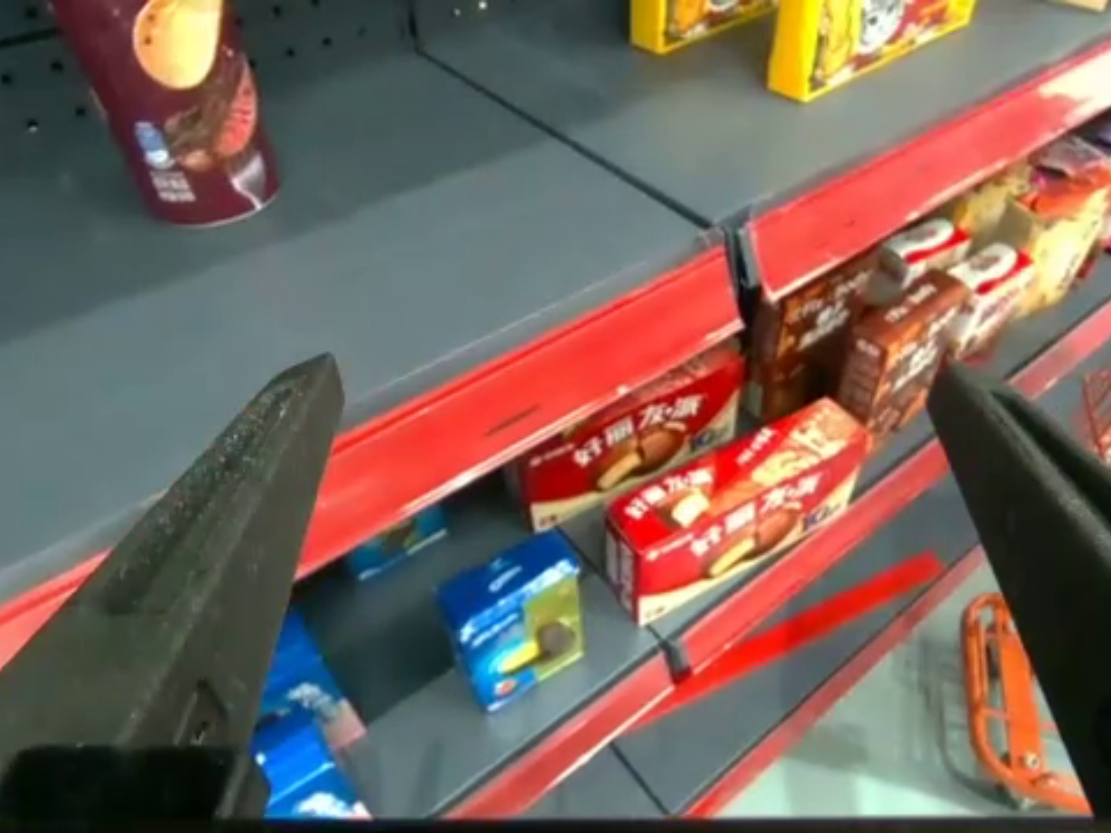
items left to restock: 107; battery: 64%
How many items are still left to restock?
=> There are 107 items left to restock.
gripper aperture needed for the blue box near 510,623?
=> I'd put it at 98mm.
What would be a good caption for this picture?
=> A gripper hovers in front of red-edged store shelves stocked with boxed snacks.
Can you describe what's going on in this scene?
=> Two dark gripper fingers reach in from the sides in front of grey store shelves with red edges. The shelves hold packaged snacks, including red, blue, brown and yellow boxes and a dark maroon canister. An orange metal object sits on the pale floor at the lower right.
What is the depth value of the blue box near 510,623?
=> 531mm or so.
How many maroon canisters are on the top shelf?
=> Just one
